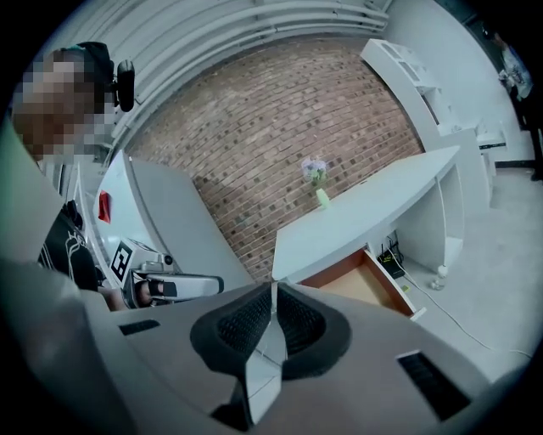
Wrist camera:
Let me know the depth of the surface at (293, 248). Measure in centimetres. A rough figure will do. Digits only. 55
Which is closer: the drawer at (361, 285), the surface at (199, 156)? drawer at (361, 285)
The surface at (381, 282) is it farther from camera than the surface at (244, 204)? Nope.
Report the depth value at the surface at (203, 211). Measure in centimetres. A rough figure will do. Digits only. 87
